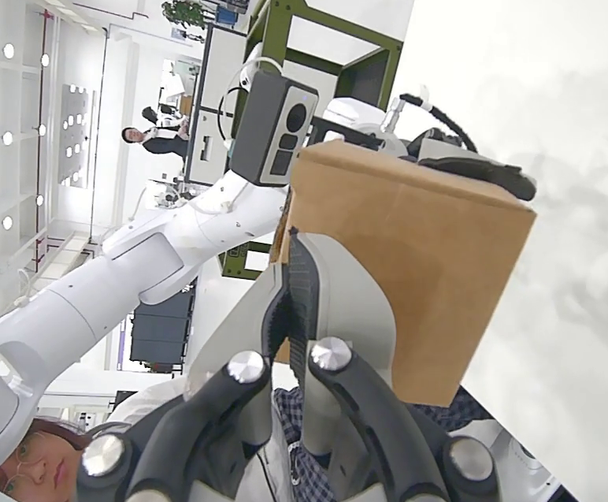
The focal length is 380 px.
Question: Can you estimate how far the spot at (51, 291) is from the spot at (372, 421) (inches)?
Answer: It's about 17.9 inches.

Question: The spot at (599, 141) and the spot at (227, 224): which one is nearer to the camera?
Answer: The spot at (599, 141) is closer.

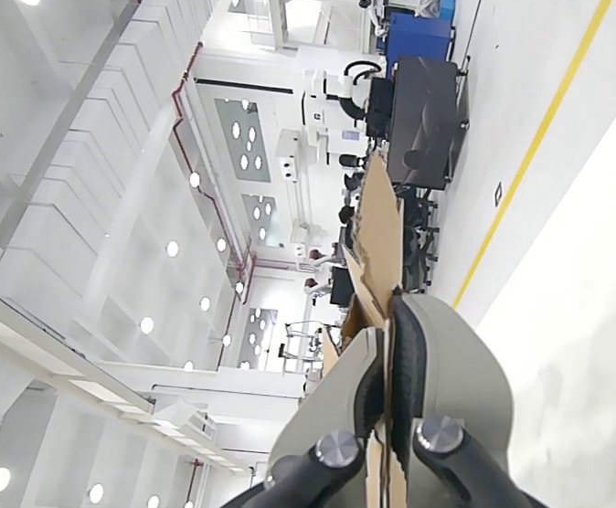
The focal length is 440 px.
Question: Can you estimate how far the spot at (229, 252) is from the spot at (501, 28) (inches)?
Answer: It's about 240.6 inches.

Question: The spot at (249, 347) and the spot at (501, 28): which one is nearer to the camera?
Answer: The spot at (501, 28) is closer.

